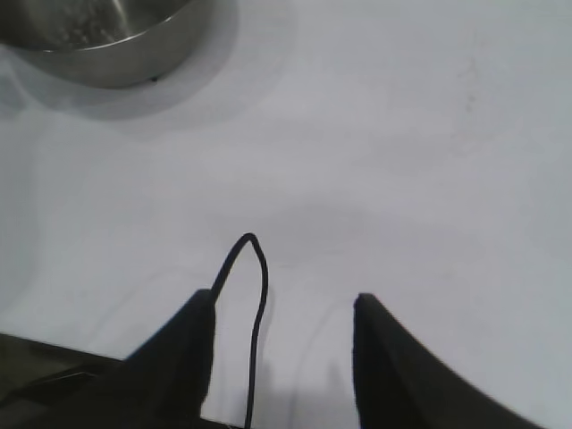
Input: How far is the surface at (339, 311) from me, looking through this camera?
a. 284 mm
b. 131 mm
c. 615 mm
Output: a
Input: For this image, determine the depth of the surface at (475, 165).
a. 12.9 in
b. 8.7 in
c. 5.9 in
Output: a
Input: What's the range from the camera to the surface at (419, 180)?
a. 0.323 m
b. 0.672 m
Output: a
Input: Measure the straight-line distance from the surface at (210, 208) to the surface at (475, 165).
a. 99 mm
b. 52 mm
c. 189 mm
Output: c
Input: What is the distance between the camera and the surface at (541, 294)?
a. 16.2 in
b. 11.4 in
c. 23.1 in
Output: b
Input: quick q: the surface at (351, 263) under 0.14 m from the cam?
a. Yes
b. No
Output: b
